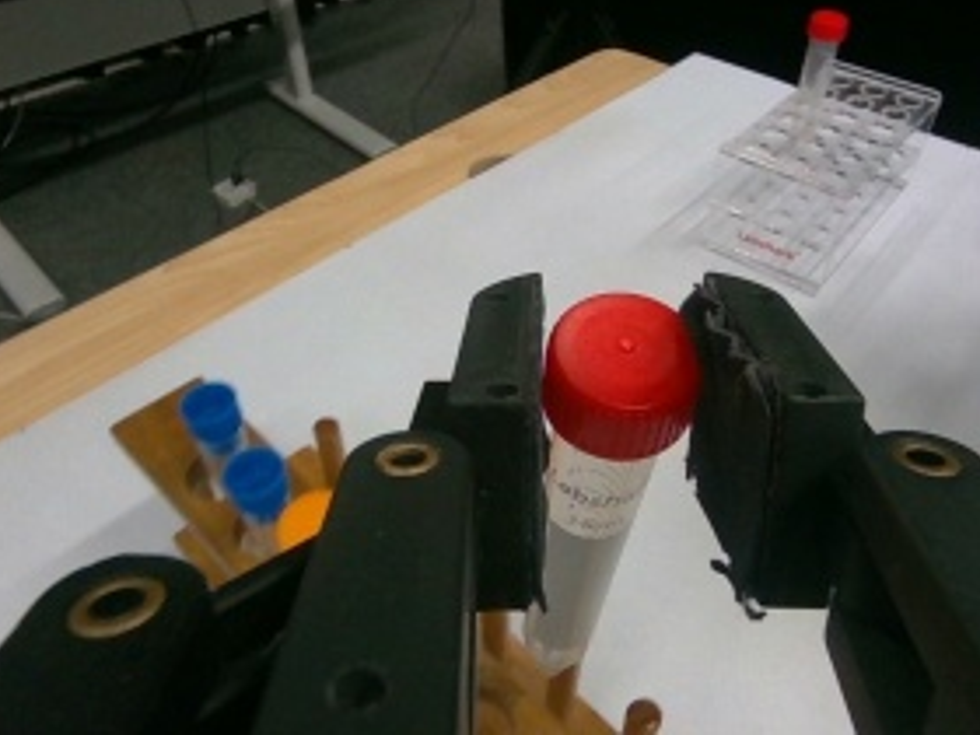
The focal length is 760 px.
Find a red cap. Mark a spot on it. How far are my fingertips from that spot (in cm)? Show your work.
Where the fingertips would meet: pixel (614, 367), depth ≈ 11.4 cm
Red cap: pixel (617, 358), depth ≈ 9.1 cm
Ahead = object depth - fingertip depth = 9.1 - 11.4 = -2.3 cm
Right of the fingertips ≈ -0.1 cm
Down from the fingertips ≈ -0.2 cm
Total distance = √(ahead² + right² + down²) = √((-2.3)² + (-0.1)² + (-0.2)²) = 2.3 cm
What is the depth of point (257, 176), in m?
1.653
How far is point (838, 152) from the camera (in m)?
0.446
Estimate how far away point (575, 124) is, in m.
0.605
